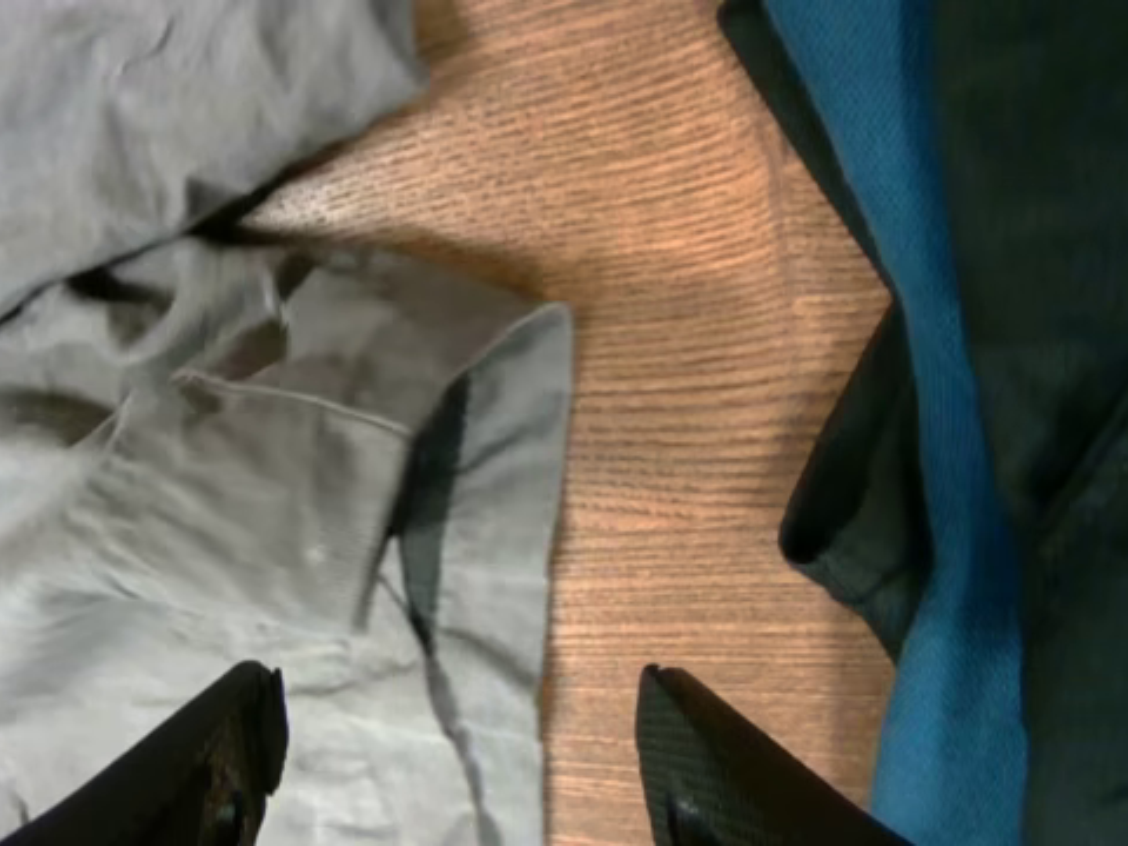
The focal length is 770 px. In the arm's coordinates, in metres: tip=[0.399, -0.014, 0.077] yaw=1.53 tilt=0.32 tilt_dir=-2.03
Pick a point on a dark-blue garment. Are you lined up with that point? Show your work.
Dark-blue garment: at (950, 767)
Where the gripper would land: (574, 467)
Offset right in the picture ~ 0.079 m
Offset up in the picture ~ -0.047 m
Picture right, in the arm's axes = (cos(yaw), sin(yaw)) = (cos(1.53), sin(1.53)) = (0.041, 0.999)
Picture up, in the arm's axes = (-sin(yaw), cos(yaw)) = (-0.999, 0.041)
Move = offset right * picture right + offset up * picture up = 0.079 * (0.041, 0.999) + (-0.047) * (-0.999, 0.041) = (0.050, 0.077) m
Target = tip + move = (0.399, -0.014) + (0.050, 0.077) = (0.449, 0.063) m
Length of the move = sqrt(0.050**2 + 0.077**2) = 0.092 m
Lined up (within 0.02 m)? 0.092 >= 0.02, so no
